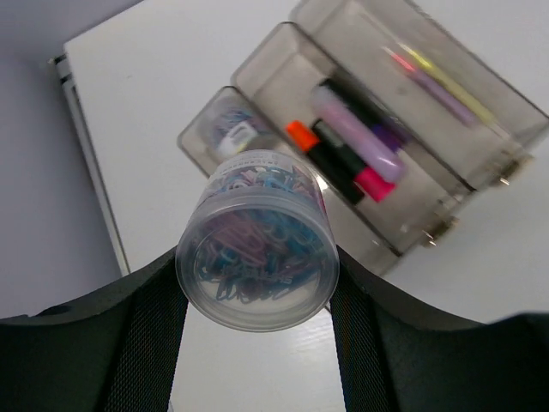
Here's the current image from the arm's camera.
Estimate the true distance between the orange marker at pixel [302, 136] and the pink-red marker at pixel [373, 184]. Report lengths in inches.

Approximately 3.3in

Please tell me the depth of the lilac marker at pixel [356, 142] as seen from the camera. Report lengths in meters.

Approximately 0.321m

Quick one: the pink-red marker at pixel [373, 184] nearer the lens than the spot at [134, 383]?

No

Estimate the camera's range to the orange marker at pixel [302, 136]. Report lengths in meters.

Approximately 0.337m

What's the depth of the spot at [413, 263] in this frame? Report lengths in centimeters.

Approximately 33.9cm

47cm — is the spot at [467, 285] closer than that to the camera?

Yes

